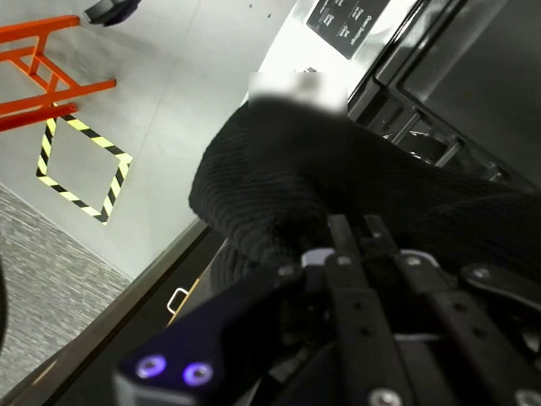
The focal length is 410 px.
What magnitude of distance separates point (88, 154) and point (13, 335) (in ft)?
6.372

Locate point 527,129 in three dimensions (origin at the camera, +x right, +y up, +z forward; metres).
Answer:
(0.286, 0.082, 0.452)

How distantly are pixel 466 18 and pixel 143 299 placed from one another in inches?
46.89

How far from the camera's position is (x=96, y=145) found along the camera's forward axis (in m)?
2.018

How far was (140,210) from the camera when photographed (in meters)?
2.112

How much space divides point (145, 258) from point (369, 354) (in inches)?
90.73

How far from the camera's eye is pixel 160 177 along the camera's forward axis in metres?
1.970

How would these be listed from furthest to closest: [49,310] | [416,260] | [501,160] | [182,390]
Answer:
[49,310] > [501,160] > [416,260] > [182,390]

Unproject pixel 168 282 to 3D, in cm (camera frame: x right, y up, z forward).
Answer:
(-34.6, -27.1, 141.4)

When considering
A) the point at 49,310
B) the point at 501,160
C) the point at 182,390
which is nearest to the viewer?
the point at 182,390

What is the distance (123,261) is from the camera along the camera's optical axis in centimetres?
233.7

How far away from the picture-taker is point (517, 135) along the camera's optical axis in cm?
45.9

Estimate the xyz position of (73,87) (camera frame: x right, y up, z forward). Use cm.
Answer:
(-79.0, 46.6, 168.7)

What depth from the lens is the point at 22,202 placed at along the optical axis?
2419mm

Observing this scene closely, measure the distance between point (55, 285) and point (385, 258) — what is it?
293.3 centimetres

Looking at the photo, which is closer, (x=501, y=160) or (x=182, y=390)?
(x=182, y=390)

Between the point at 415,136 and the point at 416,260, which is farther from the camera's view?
the point at 415,136

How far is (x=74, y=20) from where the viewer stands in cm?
172.7

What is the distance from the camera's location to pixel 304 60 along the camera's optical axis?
1.779 feet

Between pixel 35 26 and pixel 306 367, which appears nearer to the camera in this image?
pixel 306 367

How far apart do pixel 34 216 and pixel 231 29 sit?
1.675 m

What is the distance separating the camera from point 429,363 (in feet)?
0.285

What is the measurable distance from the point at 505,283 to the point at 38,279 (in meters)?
3.068
